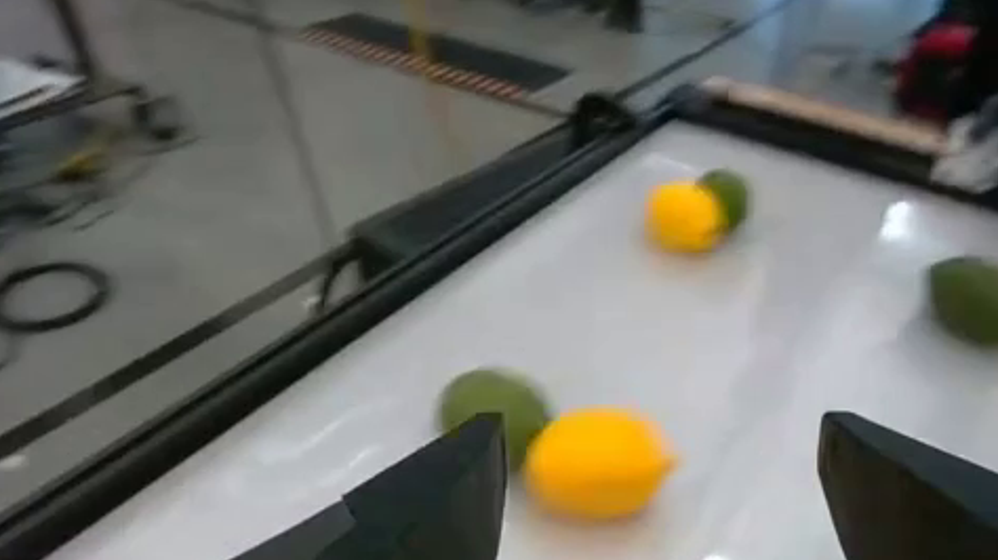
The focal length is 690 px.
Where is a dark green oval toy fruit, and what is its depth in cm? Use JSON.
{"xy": [980, 304], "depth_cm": 45.6}
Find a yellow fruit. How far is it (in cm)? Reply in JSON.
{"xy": [601, 462], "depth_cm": 32.5}
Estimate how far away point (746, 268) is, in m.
0.532
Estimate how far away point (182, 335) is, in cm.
163.8
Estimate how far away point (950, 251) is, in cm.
57.5
